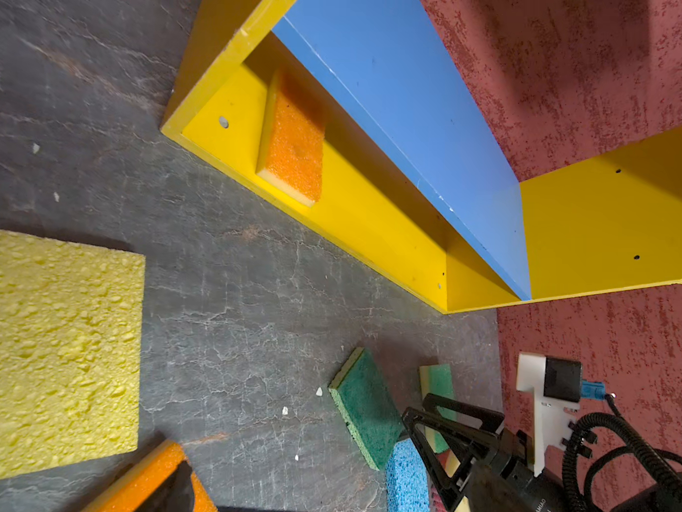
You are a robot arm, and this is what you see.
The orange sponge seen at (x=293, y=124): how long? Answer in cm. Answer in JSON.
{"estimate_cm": 11.8}
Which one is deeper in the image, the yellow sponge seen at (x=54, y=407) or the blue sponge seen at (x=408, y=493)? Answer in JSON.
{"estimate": "blue sponge"}
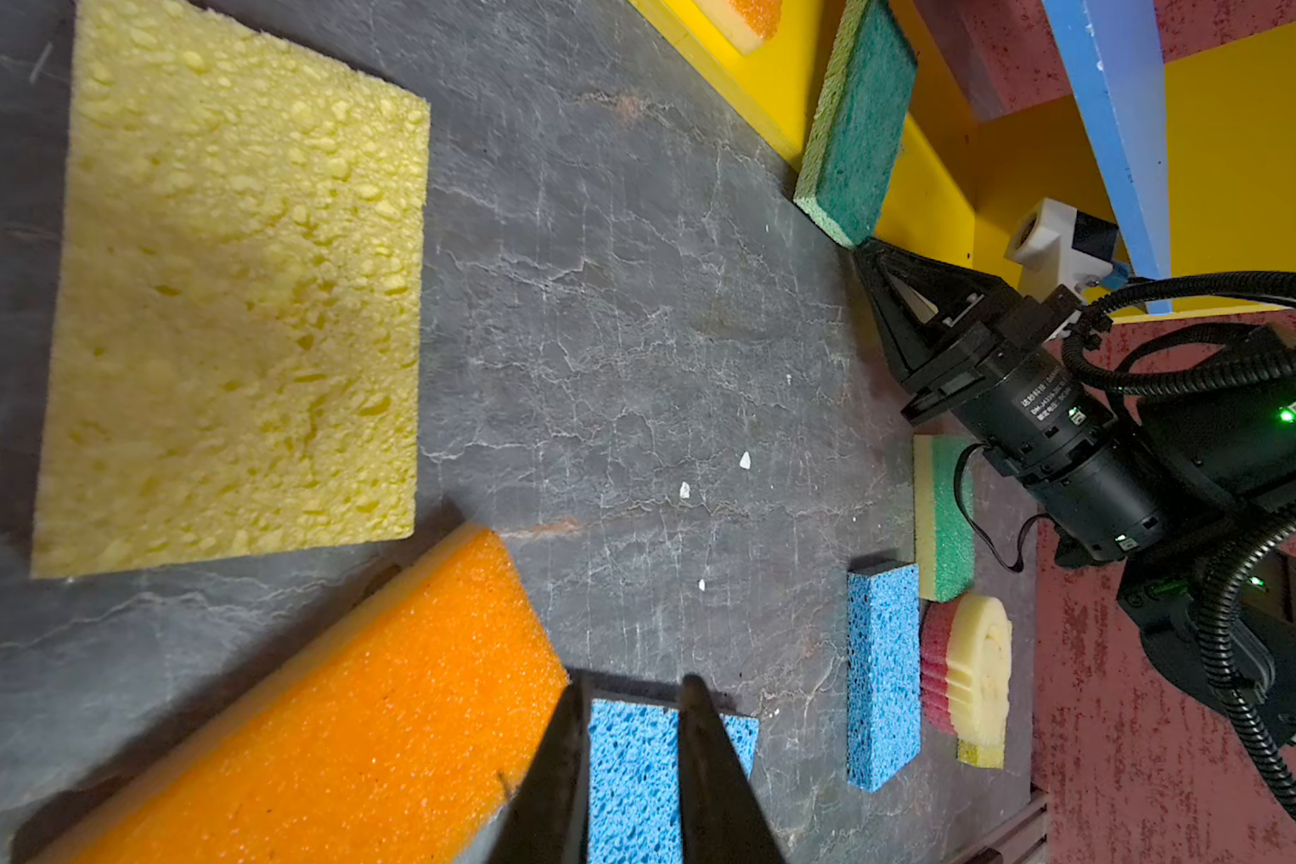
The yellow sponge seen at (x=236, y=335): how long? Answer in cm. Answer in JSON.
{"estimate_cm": 11.8}
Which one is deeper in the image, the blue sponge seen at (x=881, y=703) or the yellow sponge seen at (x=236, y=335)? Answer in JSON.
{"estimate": "blue sponge"}
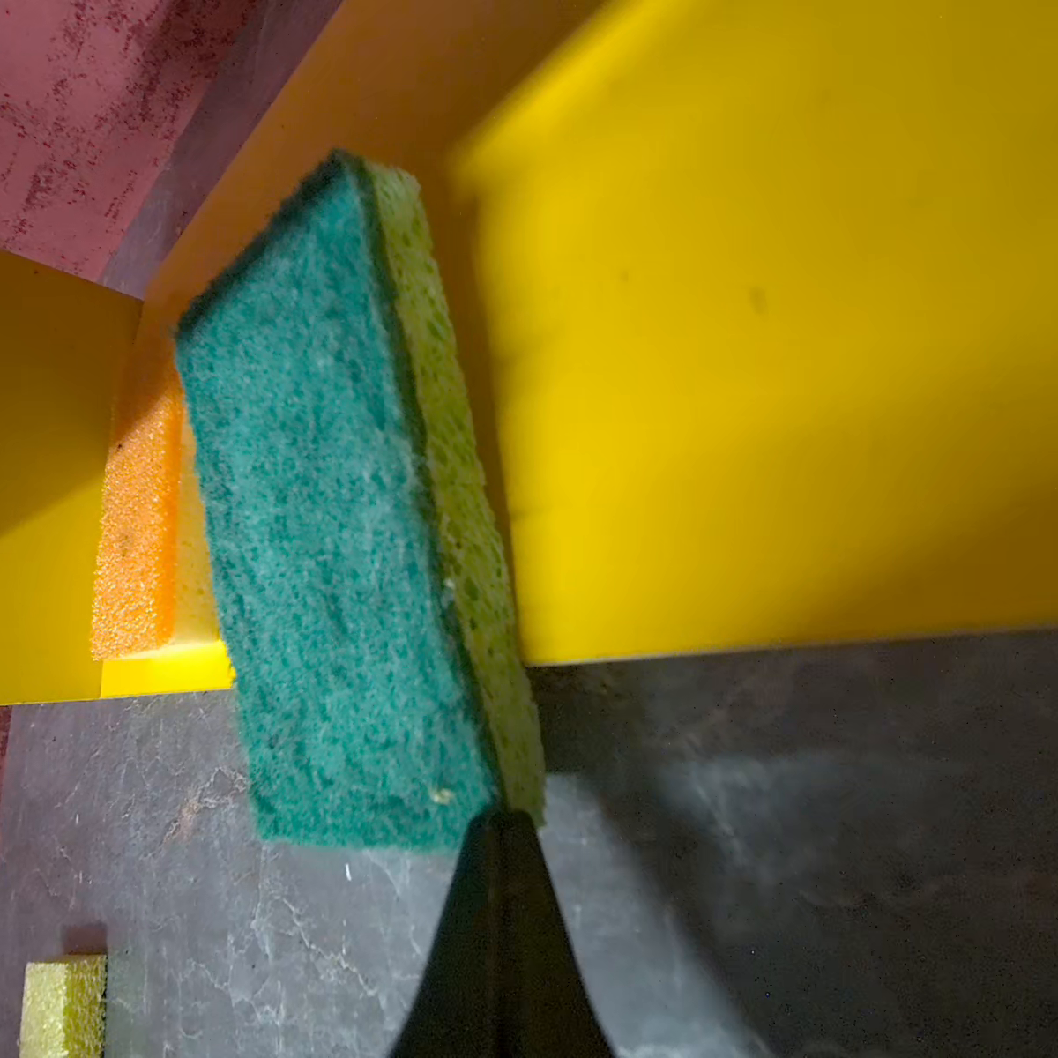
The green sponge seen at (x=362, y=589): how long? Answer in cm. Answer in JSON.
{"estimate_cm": 12.1}
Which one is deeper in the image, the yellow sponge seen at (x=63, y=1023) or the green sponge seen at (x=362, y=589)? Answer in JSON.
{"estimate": "yellow sponge"}
